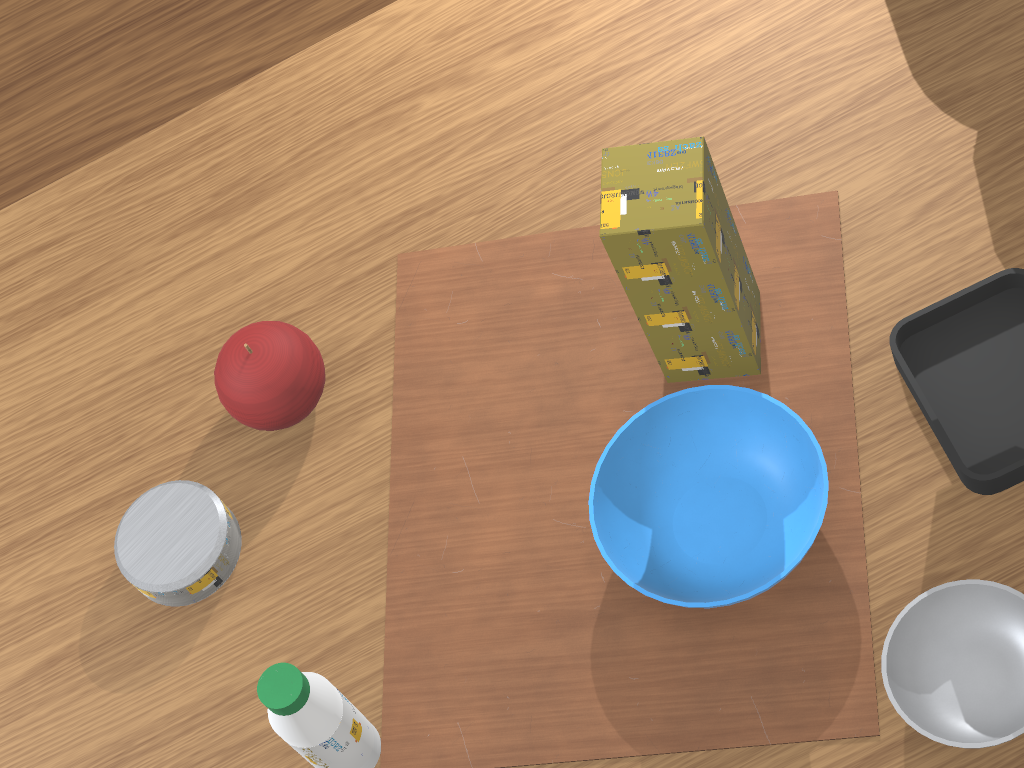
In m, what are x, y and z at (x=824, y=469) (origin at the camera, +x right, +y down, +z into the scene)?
(0.199, 0.055, 1.409)

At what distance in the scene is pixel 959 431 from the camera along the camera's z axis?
1.445m

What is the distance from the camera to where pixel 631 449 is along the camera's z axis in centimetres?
147.1

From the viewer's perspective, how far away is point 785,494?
4.762 feet

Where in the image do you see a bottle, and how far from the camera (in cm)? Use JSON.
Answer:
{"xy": [317, 719], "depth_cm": 137.2}

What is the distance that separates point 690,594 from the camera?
1.426 metres

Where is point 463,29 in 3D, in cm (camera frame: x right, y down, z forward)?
(-3.8, -27.6, 171.9)

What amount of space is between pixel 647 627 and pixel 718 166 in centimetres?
35.6

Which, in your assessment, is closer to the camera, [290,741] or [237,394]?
[290,741]

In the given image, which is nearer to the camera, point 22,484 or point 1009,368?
point 1009,368

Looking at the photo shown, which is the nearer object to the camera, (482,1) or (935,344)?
(935,344)

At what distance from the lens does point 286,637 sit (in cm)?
151.6

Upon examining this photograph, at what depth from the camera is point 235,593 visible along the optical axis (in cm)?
154.3

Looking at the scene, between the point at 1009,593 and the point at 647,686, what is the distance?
0.238m

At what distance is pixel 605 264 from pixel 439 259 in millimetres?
127

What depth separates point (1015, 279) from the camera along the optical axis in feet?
4.830

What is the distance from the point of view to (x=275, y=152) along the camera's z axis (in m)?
1.714

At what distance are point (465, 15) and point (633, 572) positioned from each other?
0.517m
